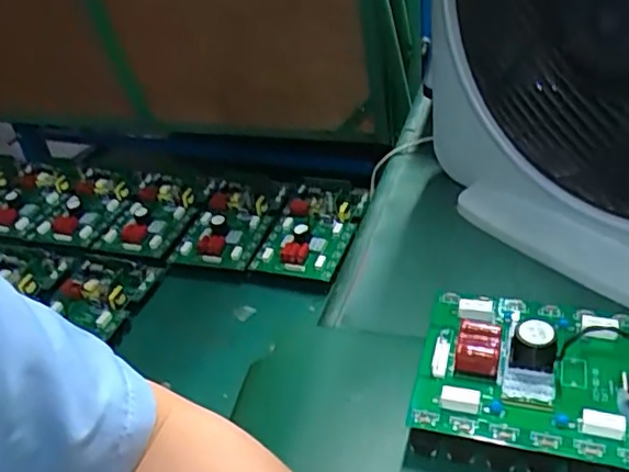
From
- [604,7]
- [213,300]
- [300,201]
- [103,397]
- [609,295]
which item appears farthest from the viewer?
[300,201]

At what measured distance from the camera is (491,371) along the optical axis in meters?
0.409

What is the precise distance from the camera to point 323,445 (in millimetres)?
440

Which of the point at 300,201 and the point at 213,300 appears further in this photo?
the point at 300,201

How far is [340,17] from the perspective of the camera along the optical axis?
2.752ft

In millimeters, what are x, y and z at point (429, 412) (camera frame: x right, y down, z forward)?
(69, 106, 390)

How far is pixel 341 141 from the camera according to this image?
0.988 m

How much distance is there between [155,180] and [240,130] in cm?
16.6

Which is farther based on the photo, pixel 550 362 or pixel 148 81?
pixel 148 81

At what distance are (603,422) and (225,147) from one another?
34.13 inches

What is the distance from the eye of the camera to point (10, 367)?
296mm

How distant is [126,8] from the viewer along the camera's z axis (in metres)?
1.015

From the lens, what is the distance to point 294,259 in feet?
2.928

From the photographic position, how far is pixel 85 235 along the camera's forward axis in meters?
0.992

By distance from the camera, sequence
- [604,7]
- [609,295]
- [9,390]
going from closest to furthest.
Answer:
1. [9,390]
2. [604,7]
3. [609,295]

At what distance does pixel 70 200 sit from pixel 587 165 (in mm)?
824

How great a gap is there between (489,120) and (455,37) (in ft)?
0.245

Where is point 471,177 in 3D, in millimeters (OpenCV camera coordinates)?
(149, -56, 617)

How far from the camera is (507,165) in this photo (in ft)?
1.841

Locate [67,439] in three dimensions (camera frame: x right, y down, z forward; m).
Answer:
(-0.121, 0.100, 0.317)

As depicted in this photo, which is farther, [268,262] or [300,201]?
[300,201]

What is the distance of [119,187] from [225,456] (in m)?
0.796

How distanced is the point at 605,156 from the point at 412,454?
0.261 metres
